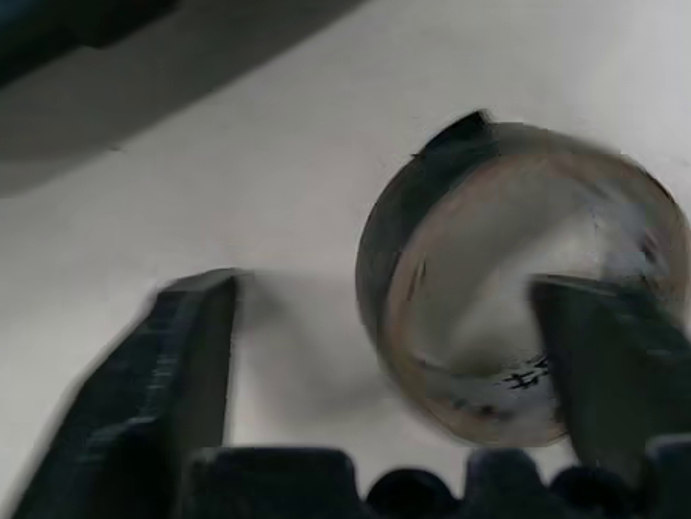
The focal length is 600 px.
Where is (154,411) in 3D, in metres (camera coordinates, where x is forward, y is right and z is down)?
(0.065, -0.020, 0.016)

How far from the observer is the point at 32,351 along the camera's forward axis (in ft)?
0.345

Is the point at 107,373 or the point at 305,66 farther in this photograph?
the point at 305,66

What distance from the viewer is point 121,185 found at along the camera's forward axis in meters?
0.107

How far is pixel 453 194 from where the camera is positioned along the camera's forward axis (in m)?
0.100

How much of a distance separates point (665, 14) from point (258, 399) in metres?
0.102

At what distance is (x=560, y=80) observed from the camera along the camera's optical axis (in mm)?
110

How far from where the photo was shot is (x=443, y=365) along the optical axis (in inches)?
4.50

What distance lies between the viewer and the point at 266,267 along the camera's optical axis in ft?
0.358

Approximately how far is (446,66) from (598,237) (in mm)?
42

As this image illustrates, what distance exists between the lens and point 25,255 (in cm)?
10.5

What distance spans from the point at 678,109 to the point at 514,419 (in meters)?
0.064

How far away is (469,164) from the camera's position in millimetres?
103

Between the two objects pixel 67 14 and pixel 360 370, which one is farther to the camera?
pixel 360 370

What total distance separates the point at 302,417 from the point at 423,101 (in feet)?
0.197

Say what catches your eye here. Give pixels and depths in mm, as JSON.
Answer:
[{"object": "grey tape roll", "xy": [519, 278], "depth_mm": 115}]

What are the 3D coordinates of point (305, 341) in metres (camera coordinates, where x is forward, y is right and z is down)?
(0.109, -0.007, 0.014)
